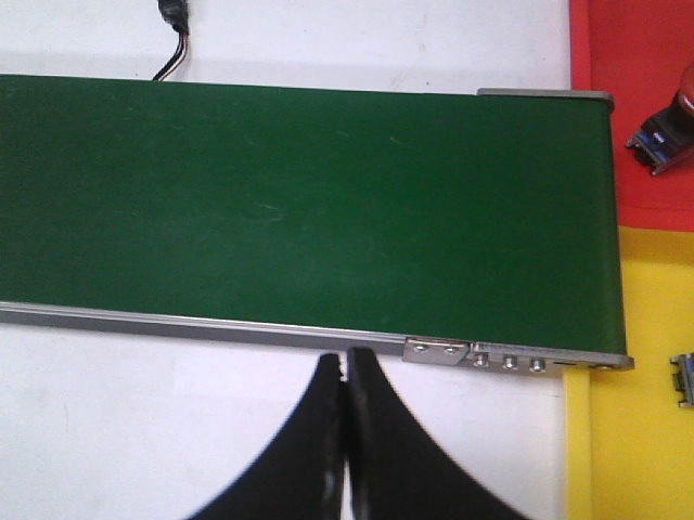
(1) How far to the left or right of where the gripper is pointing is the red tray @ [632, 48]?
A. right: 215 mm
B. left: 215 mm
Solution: A
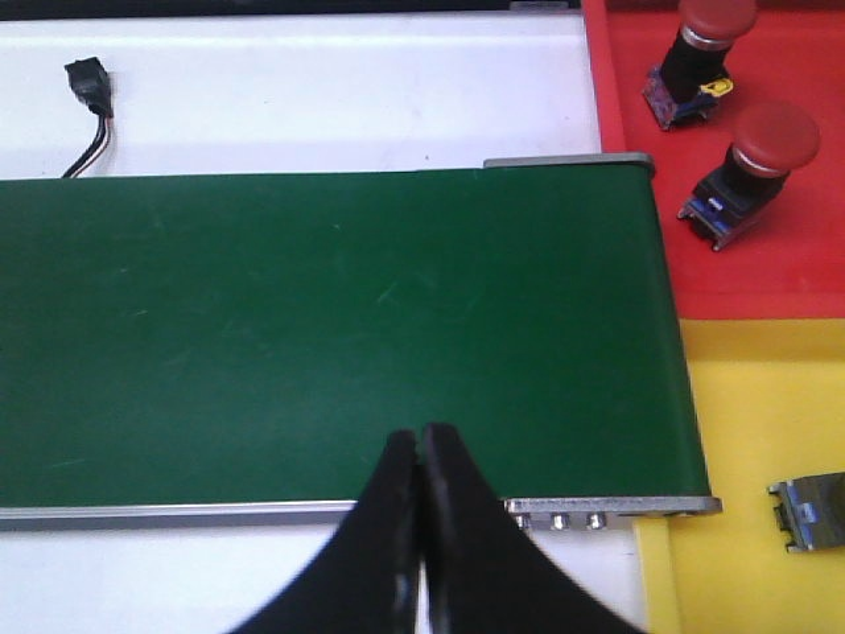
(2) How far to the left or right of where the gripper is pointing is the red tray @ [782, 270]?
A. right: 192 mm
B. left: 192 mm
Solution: A
